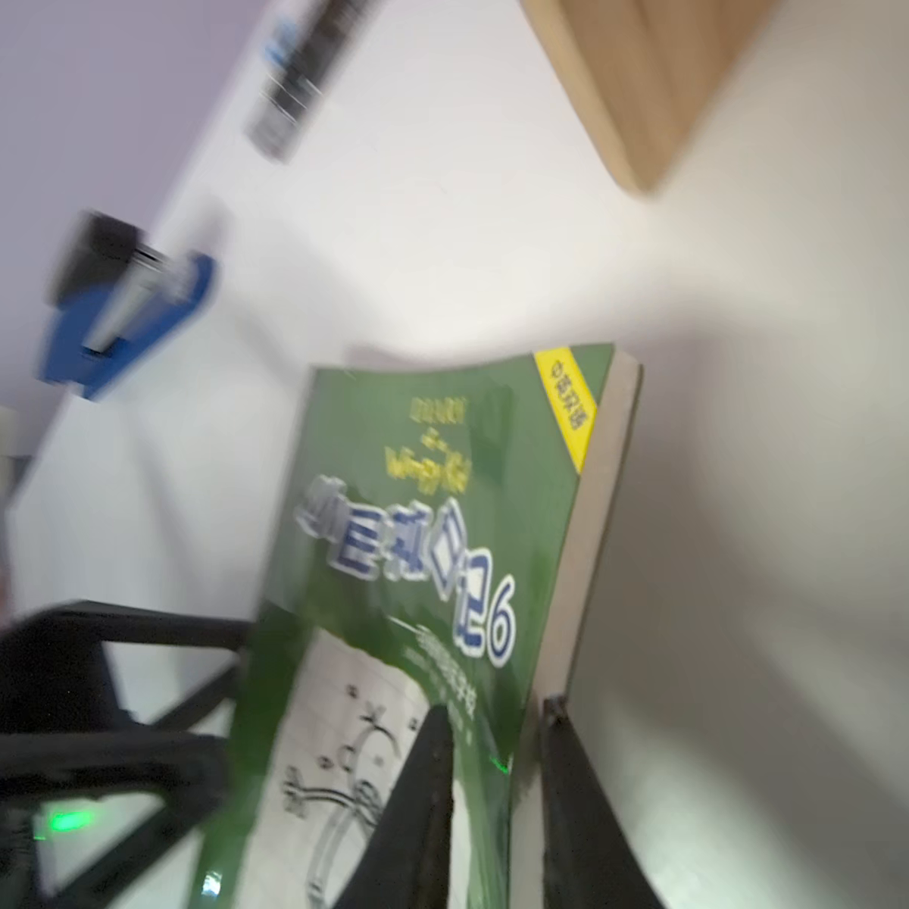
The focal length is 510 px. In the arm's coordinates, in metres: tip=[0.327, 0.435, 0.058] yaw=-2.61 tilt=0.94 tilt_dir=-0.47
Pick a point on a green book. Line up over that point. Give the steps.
Green book: at (453, 475)
Spot straight below the gripper: (600, 699)
Gap right in the image ≈ -0.033 m
Gap up in the image ≈ 0.056 m
Image right, in the arm's axes = (cos(yaw), sin(yaw)) = (cos(-2.61), sin(-2.61)) = (-0.862, -0.507)
Image up, in the arm's axes = (-sin(yaw), cos(yaw)) = (0.507, -0.862)
Move = gap right * image right + gap up * image up = -0.033 * (-0.862, -0.507) + 0.056 * (0.507, -0.862) = (0.057, -0.032) m
Target = tip + move = (0.327, 0.435) + (0.057, -0.032) = (0.384, 0.403) m
Distance to move = sqrt(0.057^2 + (-0.032)^2) = 0.065 m
Lined up before the move (within 0.02 m)? 0.065 >= 0.02, so no
